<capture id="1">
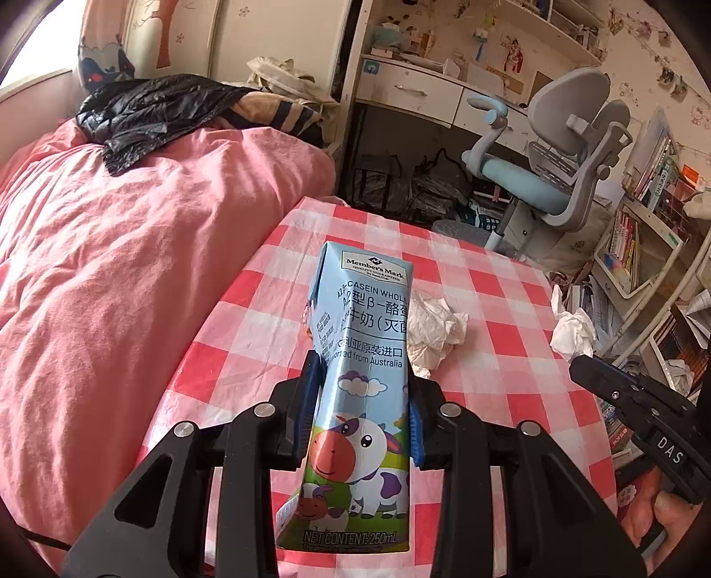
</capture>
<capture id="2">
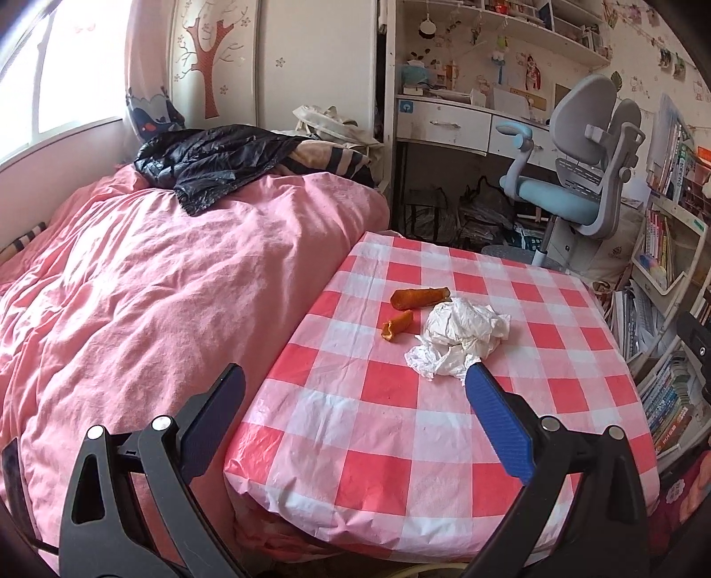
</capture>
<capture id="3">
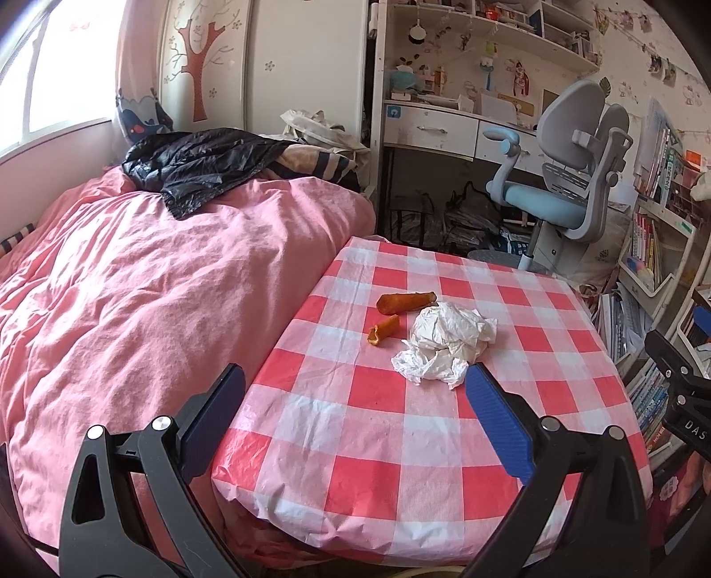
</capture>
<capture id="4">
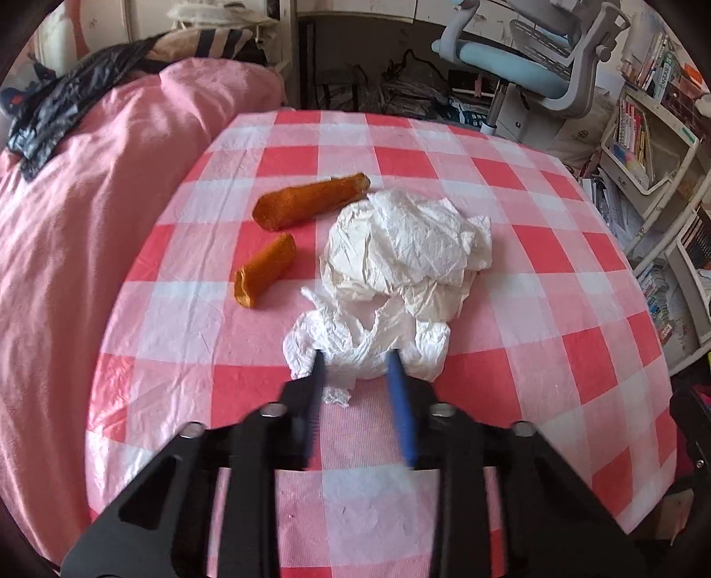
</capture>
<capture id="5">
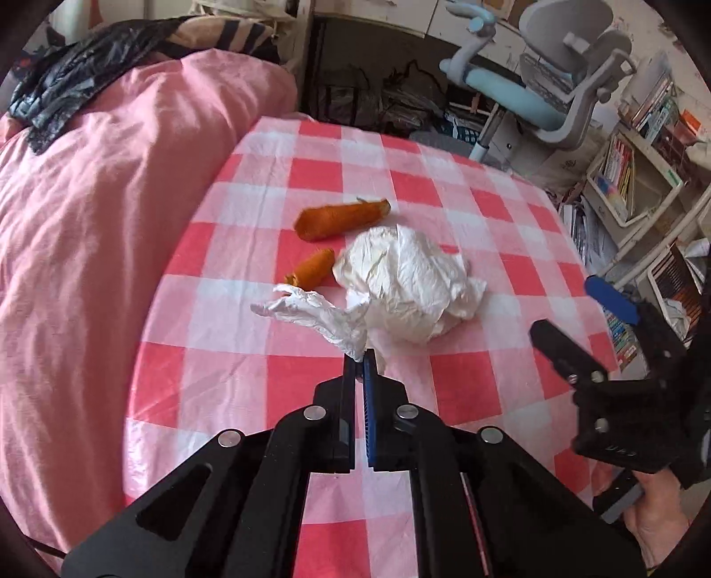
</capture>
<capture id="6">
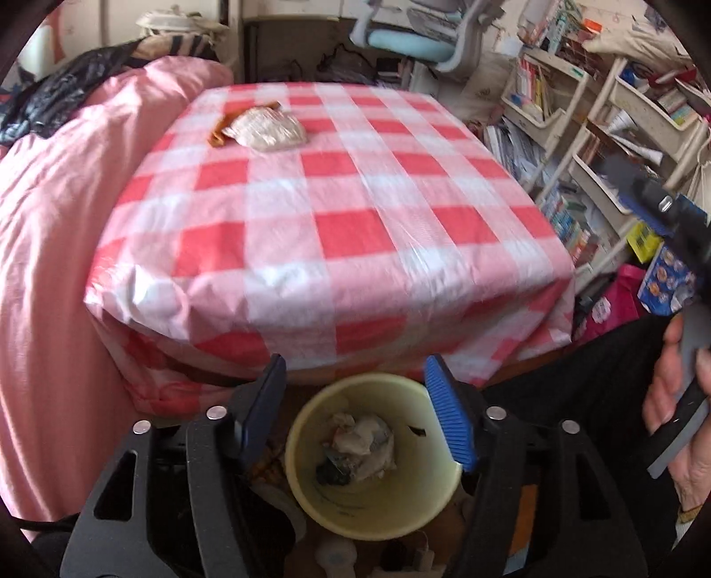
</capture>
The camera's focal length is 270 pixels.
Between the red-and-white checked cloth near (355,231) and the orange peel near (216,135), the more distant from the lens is the orange peel.
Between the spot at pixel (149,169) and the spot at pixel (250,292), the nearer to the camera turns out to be the spot at pixel (250,292).
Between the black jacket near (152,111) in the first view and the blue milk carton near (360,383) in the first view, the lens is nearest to the blue milk carton.
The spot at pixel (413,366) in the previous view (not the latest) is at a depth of 183mm.
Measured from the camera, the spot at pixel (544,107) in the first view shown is 464mm away.
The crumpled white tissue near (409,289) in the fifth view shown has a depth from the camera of 174mm.
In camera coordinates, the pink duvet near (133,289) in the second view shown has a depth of 293mm.
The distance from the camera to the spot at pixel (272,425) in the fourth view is 69mm.
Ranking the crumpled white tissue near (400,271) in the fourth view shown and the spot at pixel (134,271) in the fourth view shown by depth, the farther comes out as the spot at pixel (134,271) in the fourth view shown.
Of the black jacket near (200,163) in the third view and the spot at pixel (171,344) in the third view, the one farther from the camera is the black jacket near (200,163) in the third view.
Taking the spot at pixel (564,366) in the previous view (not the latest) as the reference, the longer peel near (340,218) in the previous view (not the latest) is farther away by 118mm.
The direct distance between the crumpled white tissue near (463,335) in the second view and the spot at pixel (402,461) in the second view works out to 155mm.
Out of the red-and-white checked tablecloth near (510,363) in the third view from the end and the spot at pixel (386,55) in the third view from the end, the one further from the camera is the spot at pixel (386,55) in the third view from the end.
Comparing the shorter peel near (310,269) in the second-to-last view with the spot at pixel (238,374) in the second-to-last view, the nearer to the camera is the spot at pixel (238,374) in the second-to-last view.
